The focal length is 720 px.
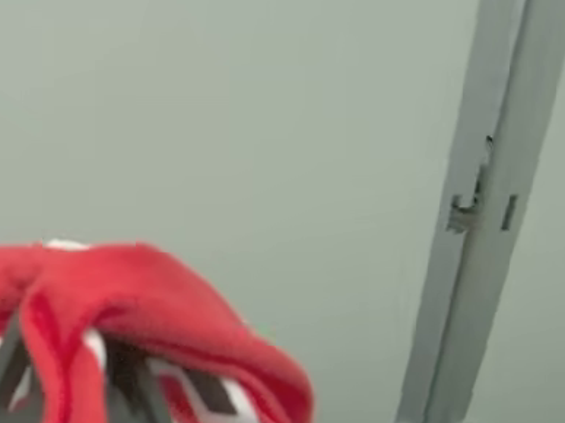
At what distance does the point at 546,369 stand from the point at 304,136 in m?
0.375

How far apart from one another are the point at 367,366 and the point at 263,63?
13.22 inches

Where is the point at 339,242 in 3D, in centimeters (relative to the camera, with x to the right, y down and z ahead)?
(5.0, 3.0, 72.9)

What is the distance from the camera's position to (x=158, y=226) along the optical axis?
2.205 feet

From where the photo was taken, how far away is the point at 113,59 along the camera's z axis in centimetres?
60.8

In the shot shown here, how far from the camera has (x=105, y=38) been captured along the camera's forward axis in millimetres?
600

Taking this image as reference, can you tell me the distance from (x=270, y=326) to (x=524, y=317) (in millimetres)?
253

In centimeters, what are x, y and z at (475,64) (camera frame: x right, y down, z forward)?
(15.4, -12.2, 69.9)

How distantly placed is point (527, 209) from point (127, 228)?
37.1 cm

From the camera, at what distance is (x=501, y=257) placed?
779mm

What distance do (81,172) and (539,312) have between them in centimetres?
47.9

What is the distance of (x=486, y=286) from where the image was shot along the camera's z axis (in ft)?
2.580

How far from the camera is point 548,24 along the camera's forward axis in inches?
27.61

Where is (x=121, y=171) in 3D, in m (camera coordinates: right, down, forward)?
(-0.141, -0.039, 0.644)

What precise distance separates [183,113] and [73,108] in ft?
0.315

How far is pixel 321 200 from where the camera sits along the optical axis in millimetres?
708

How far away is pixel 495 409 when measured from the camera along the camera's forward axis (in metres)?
0.847

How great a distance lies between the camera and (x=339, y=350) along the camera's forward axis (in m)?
0.773
